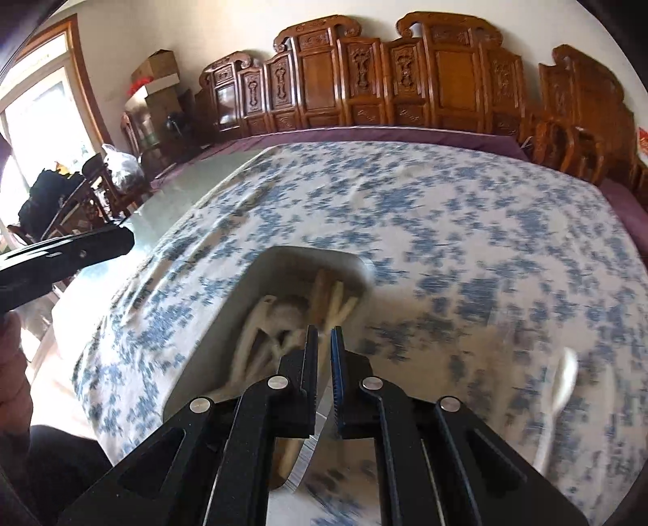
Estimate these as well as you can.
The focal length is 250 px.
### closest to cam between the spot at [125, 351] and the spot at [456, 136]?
spot at [125, 351]

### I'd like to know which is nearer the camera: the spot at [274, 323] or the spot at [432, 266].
spot at [274, 323]

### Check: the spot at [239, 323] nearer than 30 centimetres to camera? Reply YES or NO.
YES

